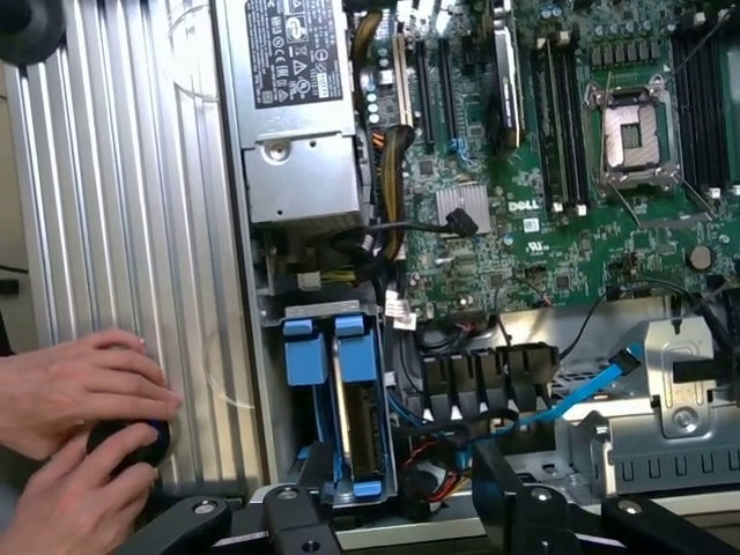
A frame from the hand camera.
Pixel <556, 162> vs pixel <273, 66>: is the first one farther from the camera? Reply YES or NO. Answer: YES
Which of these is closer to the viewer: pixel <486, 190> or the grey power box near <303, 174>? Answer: grey power box near <303, 174>
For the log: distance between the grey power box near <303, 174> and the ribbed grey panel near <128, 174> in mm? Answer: 264
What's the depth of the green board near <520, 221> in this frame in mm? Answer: 407
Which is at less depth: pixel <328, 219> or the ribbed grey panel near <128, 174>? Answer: pixel <328, 219>
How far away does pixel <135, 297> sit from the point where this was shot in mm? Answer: 441
